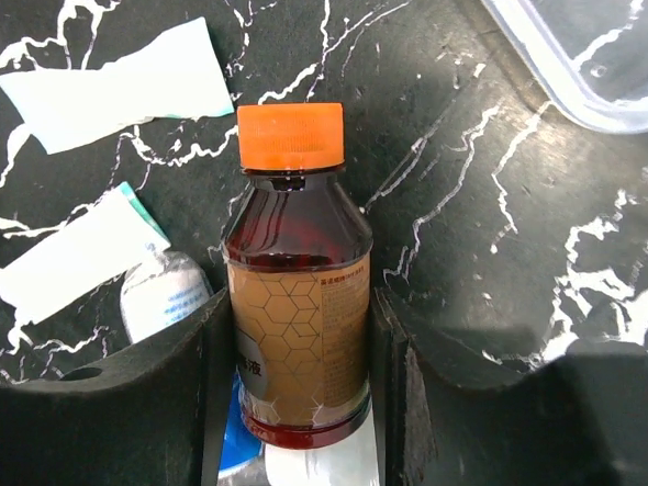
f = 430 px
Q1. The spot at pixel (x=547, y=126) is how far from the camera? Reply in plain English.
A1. The z-distance from the camera to the spot at pixel (x=547, y=126) is 13.3 cm.

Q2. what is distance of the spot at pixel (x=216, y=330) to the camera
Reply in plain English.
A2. In camera coordinates, the spot at pixel (x=216, y=330) has a depth of 10.7 cm.

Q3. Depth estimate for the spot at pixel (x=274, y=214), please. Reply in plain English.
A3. The camera is separated from the spot at pixel (x=274, y=214) by 11.3 cm.

